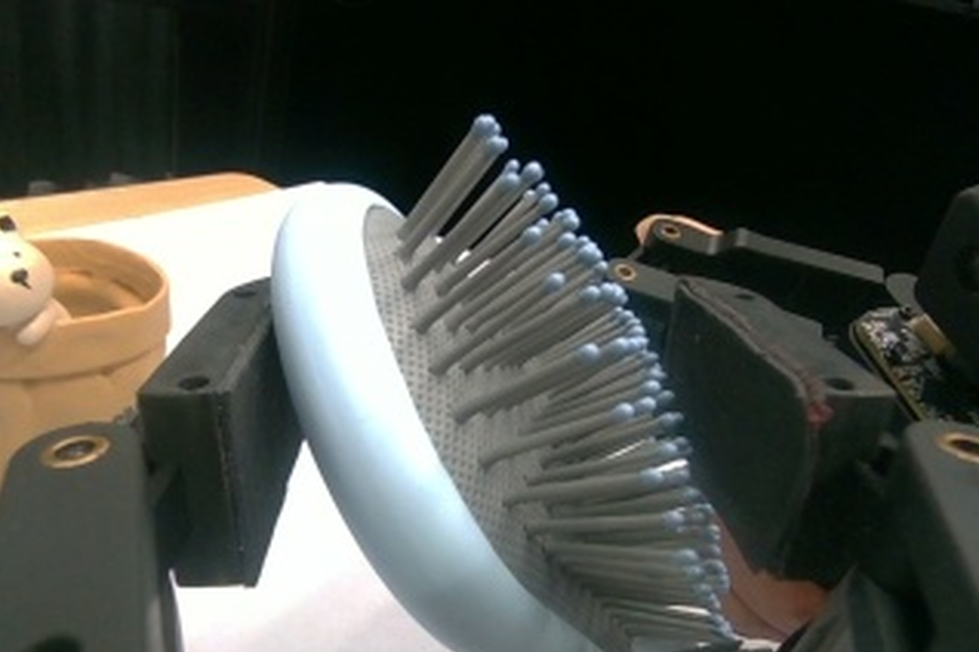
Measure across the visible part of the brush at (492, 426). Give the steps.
Real span ≈ 4.6 cm
Opposite edges: (333, 495), (655, 356)
Span in pixels = √((655 - 333)² + (495 - 356)²) = 351 px
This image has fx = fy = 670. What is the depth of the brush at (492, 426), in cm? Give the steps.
Depth = focal length · real span / span in pixels = 670 · 4.6 / 351 = 8.8 cm
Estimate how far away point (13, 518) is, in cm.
6.4
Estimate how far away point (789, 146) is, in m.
1.040
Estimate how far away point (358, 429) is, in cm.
8.1
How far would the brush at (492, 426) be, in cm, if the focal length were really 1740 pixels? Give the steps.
Depth = focal length · real span / span in pixels = 1740 · 4.6 / 351 = 22.8 cm
